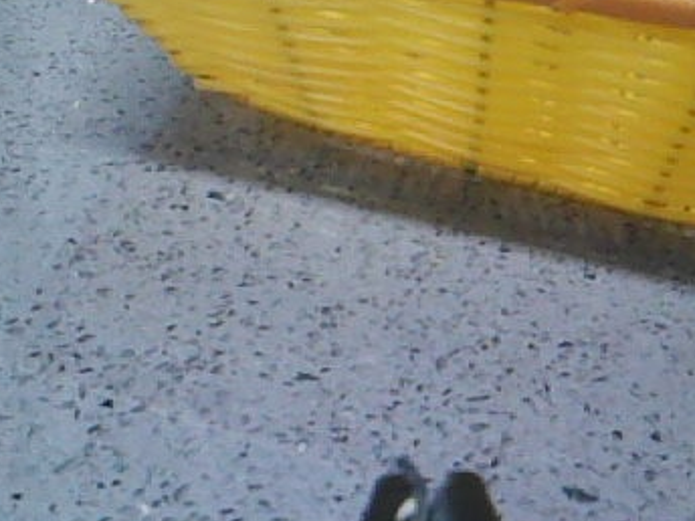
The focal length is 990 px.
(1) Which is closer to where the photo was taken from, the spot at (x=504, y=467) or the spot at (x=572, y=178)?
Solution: spot at (x=504, y=467)
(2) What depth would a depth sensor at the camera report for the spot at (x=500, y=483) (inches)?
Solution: 6.9
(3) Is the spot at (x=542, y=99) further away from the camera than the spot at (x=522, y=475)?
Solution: Yes.
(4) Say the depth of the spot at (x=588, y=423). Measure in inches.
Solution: 7.4
